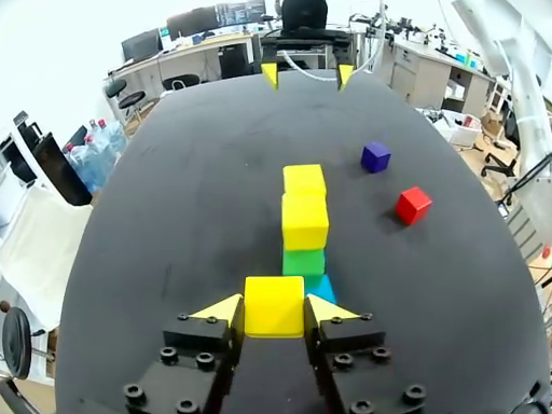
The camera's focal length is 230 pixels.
Which has the lower depth value, the spot at (x=152, y=301) or the spot at (x=235, y=90)?
(A) the spot at (x=235, y=90)
(B) the spot at (x=152, y=301)
=> B
the spot at (x=418, y=374) or the spot at (x=264, y=225) nearer to camera
(A) the spot at (x=418, y=374)
(B) the spot at (x=264, y=225)
=> A
From the camera's viewpoint, is the spot at (x=468, y=189) closer in than the spot at (x=203, y=299)?
(A) No
(B) Yes
=> A
So is the spot at (x=446, y=261) further from the camera than 30cm, would you say?
(A) Yes
(B) No
=> B
How far is the spot at (x=235, y=90) away from the spot at (x=203, y=299)?
(A) 54.1cm
(B) 27.2cm
(C) 38.4cm
=> A
